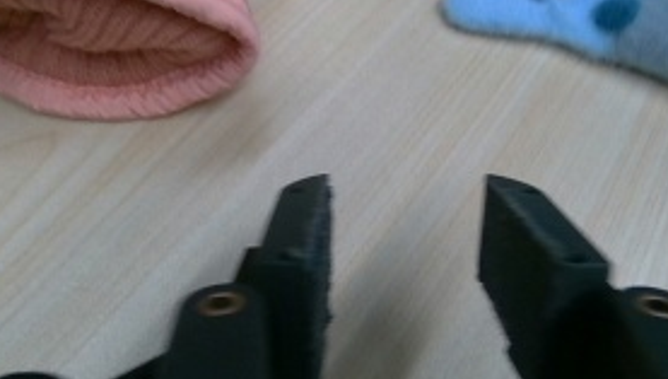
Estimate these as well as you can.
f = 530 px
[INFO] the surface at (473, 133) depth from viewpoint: 6.0 inches
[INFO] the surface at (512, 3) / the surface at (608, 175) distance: 2.5 inches
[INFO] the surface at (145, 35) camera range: 4.9 inches
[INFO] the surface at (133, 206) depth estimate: 5.4 inches
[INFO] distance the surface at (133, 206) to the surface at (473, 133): 3.8 inches
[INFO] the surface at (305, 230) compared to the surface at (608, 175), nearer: the surface at (305, 230)
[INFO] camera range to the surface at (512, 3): 6.6 inches
